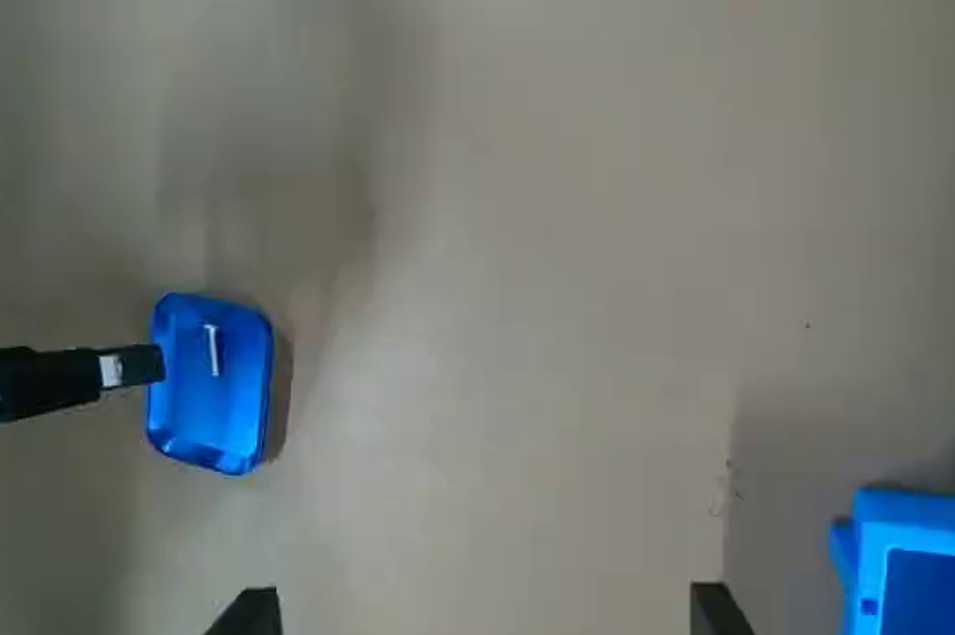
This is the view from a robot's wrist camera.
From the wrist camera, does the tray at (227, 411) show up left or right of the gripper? left
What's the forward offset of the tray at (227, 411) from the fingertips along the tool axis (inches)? 10.9 in
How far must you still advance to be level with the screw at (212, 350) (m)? 0.274 m
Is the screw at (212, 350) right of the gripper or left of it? left
